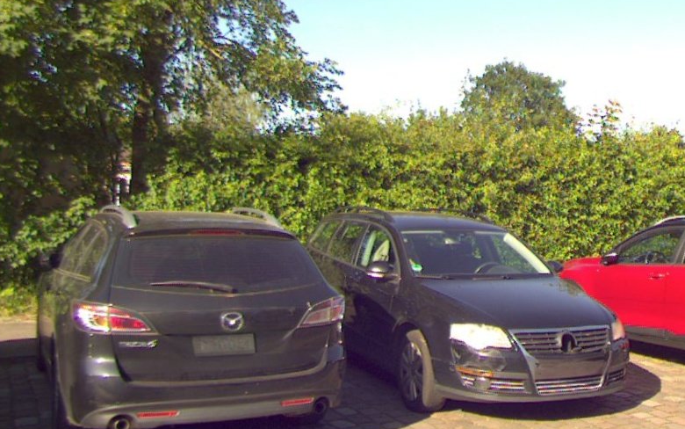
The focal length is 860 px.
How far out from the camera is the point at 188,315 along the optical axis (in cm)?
521

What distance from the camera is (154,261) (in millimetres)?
5306

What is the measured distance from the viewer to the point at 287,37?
12.4 metres

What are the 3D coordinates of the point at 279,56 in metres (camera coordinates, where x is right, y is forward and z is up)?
(-0.75, 11.14, 1.90)

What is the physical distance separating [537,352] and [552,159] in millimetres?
7886

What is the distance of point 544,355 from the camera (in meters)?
6.06

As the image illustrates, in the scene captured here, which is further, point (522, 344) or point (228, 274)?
point (522, 344)

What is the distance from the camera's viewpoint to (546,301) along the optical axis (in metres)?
6.23

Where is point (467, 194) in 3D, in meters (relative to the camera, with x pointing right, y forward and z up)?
(1.90, 12.90, 0.29)

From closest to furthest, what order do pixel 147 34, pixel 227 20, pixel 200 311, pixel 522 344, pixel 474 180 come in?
pixel 200 311, pixel 522 344, pixel 147 34, pixel 474 180, pixel 227 20

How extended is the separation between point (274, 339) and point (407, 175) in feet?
24.6

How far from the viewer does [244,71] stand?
11.0m

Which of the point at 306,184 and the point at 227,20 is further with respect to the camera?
the point at 227,20

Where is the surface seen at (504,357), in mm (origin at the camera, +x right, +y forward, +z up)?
(1176, 6156, -991)

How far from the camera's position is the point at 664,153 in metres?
14.6

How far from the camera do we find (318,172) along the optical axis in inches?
469

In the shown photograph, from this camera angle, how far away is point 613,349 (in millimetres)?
6086

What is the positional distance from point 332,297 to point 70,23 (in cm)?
659

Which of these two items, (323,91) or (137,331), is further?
(323,91)

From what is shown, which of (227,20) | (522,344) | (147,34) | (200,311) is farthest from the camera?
(227,20)

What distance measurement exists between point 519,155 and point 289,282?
8.56 meters

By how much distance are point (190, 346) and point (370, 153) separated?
7229mm

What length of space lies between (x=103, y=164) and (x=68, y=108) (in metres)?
1.21
